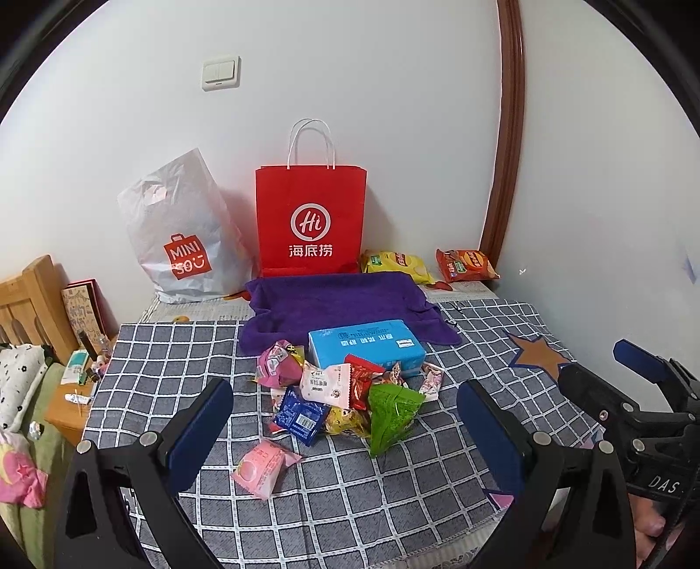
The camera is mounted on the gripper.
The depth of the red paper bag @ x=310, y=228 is 555 mm.
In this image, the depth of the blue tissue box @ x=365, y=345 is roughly 373 mm.
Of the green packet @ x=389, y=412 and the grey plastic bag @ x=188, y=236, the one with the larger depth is the grey plastic bag.
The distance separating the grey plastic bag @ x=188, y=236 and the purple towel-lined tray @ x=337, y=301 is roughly 336 mm.
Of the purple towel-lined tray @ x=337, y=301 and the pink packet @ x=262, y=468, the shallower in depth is the pink packet.
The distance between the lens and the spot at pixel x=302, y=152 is 556 mm.
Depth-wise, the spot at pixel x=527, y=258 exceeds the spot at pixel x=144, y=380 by 326 mm.
